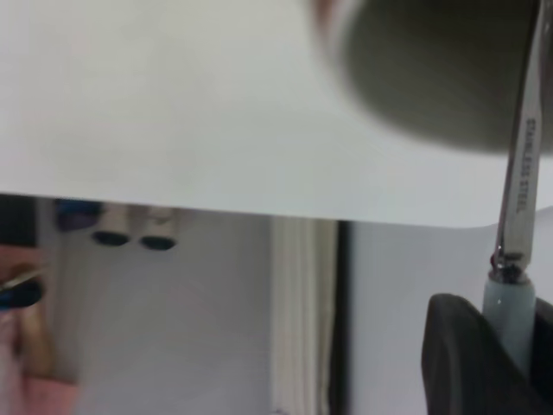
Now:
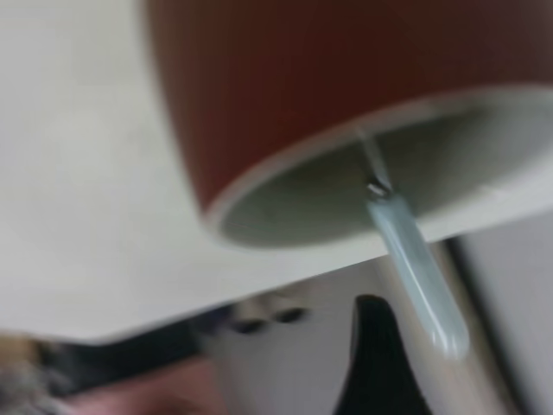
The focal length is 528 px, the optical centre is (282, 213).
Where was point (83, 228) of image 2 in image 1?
out of view
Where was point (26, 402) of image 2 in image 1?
out of view
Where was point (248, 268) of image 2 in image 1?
[161, 173]
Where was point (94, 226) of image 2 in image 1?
[7, 36]
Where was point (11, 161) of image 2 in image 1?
out of view
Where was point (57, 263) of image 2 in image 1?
out of view
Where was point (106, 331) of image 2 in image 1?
out of view
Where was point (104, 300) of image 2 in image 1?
out of view
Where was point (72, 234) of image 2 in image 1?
out of view
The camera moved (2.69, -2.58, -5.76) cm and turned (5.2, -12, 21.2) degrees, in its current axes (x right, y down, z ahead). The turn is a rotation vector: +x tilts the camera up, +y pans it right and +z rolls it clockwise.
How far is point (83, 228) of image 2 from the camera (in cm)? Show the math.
In image 1: out of view, so can't triangulate
Depth ≈ 33.1 cm
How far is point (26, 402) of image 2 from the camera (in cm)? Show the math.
In image 1: out of view, so can't triangulate
Depth ≈ 116.6 cm
